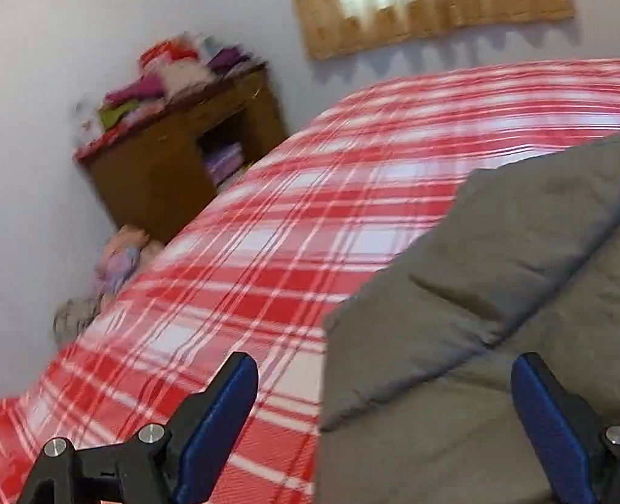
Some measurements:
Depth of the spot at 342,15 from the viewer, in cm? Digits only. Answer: 171.4
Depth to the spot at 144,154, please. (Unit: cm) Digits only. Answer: 153.0
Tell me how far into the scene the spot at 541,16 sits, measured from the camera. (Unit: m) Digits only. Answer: 1.225
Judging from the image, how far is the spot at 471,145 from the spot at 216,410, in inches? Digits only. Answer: 21.5
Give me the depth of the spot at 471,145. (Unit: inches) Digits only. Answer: 20.4
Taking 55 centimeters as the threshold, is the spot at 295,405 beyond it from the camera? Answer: no
